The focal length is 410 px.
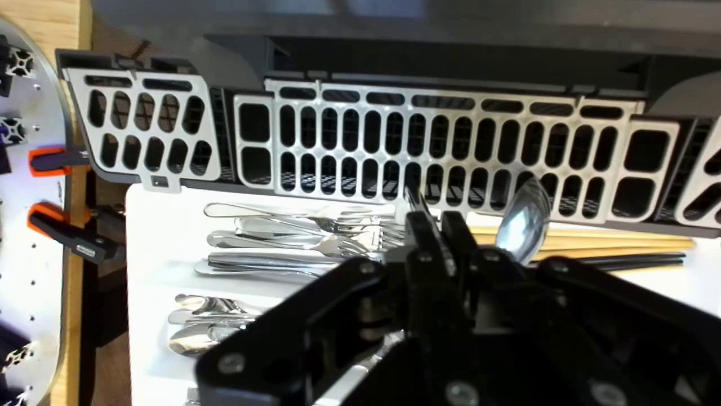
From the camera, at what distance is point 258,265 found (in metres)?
0.403

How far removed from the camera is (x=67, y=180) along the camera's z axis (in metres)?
0.418

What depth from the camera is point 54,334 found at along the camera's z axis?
0.439 metres

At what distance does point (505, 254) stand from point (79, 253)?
0.400 meters

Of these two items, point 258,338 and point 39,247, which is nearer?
point 258,338

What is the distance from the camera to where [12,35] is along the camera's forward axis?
1.314 feet

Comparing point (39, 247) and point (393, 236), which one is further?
point (39, 247)

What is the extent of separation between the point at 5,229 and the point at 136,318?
0.596 feet

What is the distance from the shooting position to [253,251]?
1.332 ft

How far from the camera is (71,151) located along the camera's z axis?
376 mm

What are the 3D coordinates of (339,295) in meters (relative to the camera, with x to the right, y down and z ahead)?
(-0.006, 0.024, 0.108)

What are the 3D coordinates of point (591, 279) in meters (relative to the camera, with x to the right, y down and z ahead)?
(0.063, 0.021, 0.114)

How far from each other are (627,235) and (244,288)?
34.2 cm

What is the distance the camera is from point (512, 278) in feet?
0.376

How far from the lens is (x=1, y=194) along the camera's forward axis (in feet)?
1.393

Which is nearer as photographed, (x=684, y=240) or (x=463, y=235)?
(x=463, y=235)

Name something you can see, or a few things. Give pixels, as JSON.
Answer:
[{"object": "spoon", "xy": [523, 223]}]

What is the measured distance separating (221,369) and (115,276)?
23.91 inches
